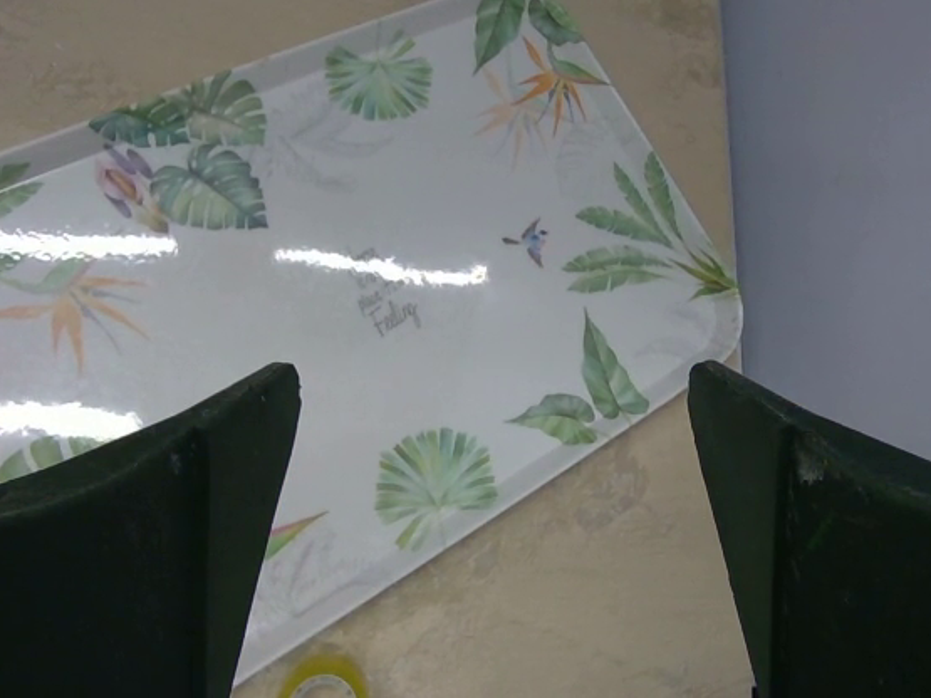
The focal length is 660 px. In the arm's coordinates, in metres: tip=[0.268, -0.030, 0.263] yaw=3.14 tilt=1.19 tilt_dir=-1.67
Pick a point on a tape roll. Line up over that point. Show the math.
Tape roll: pixel (336, 671)
Going straight down, the gripper lands at: (400, 447)
Error right in the picture ≈ -0.030 m
Error up in the picture ≈ -0.115 m
Picture right, in the arm's axes = (cos(yaw), sin(yaw)) = (cos(3.14), sin(3.14)) = (-1.000, 0.002)
Picture up, in the arm's axes = (-sin(yaw), cos(yaw)) = (-0.002, -1.000)
Move = error right × picture right + error up × picture up = -0.030 × (-1.000, 0.002) + (-0.115) × (-0.002, -1.000) = (0.030, 0.115) m
Target = tip + move = (0.268, -0.030) + (0.030, 0.115) = (0.298, 0.085) m
Length of the move = √(0.030² + 0.115²) = 0.119 m
Lined up before the move (within 0.02 m)? 0.119 ≥ 0.02, so no
